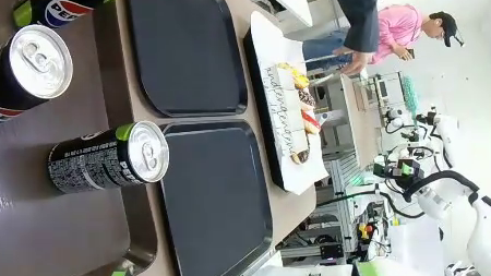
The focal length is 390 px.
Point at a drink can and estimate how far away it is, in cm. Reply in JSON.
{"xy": [129, 154], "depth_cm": 29.8}
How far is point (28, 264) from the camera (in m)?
0.32
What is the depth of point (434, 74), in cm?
387.5
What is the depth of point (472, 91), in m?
3.70
